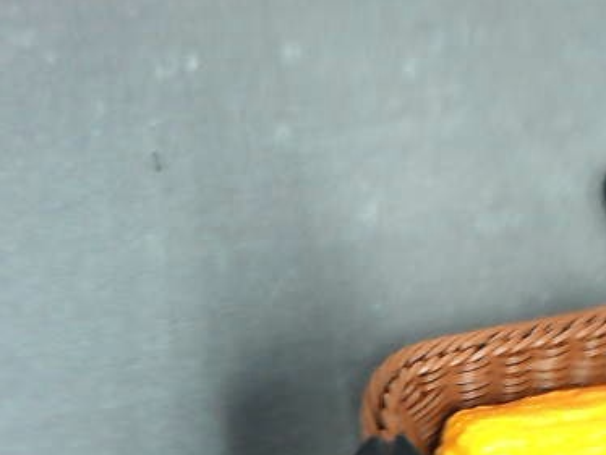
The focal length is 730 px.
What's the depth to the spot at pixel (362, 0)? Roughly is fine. around 562 mm
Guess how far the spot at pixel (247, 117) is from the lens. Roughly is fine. around 492 mm
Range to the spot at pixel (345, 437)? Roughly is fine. around 360 mm
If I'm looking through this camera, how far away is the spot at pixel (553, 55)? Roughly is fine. around 523 mm
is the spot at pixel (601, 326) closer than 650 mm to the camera yep
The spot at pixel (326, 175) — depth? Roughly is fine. around 462 mm
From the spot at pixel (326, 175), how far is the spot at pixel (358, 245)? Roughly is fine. around 56 mm
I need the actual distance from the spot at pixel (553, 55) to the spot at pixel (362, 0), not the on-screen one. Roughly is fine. around 147 mm
